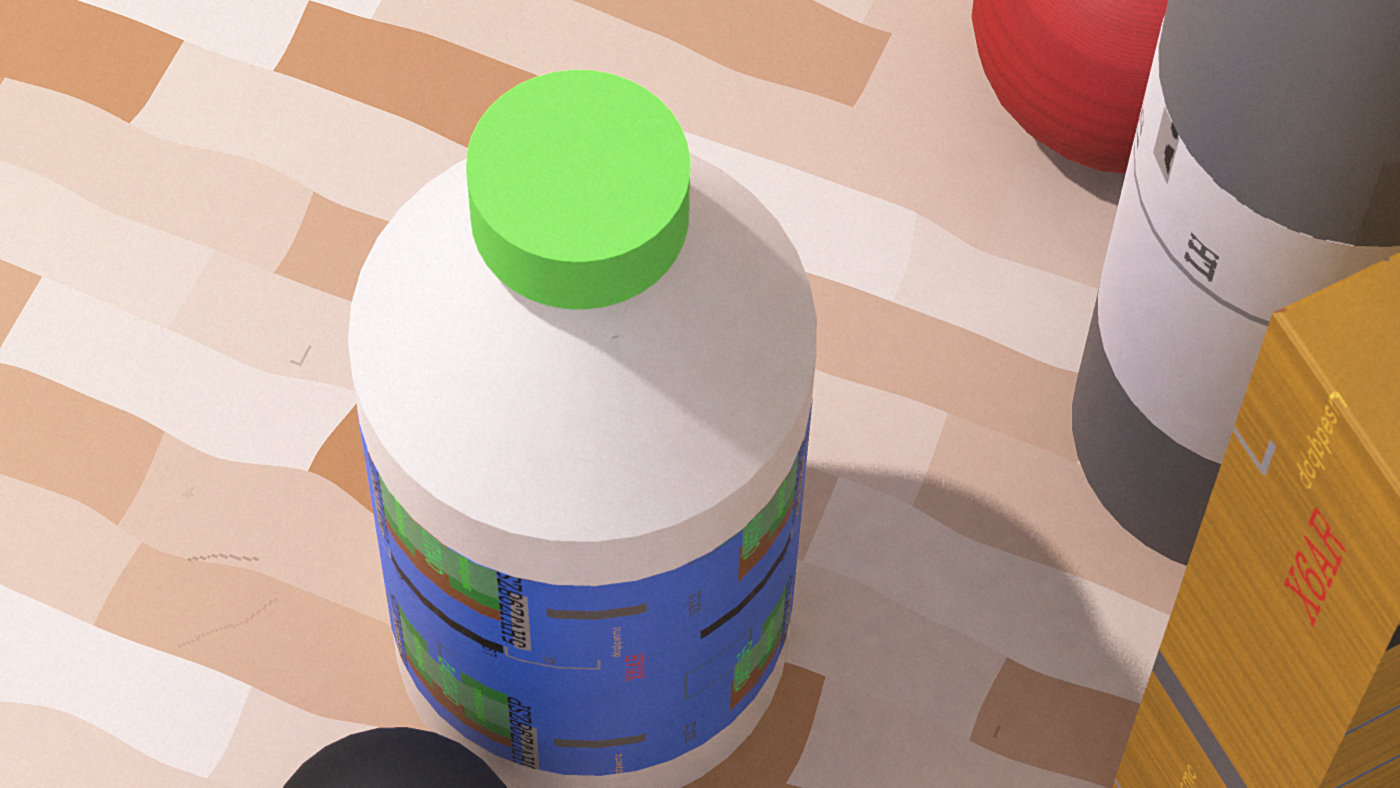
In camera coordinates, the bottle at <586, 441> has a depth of 47.5 centimetres.
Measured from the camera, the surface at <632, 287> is 46.1 centimetres away.
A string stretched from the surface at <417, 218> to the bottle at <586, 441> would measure 4.5 centimetres.
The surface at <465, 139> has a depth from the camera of 63.6 centimetres.
